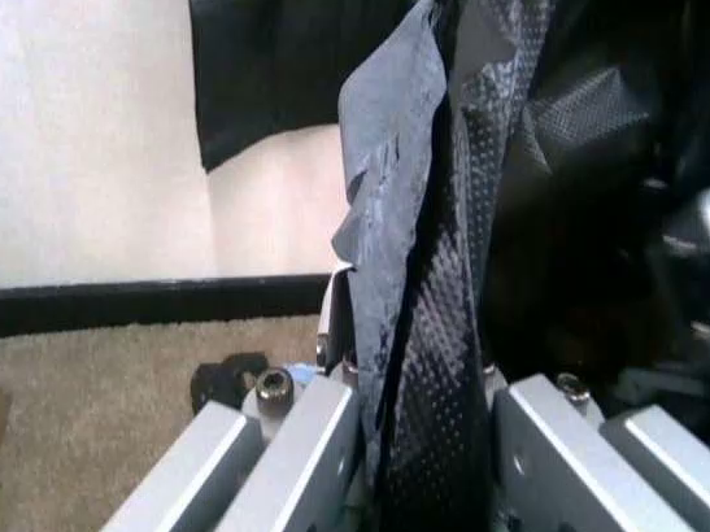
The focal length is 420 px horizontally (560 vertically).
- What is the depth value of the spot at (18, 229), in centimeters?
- 41.1 cm
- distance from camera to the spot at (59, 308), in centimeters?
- 46.5 cm
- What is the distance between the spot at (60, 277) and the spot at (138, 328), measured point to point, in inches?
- 3.6 in
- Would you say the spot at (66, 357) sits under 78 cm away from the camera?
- Yes
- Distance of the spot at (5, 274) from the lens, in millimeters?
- 432 mm
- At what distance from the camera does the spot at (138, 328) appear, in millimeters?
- 503 mm
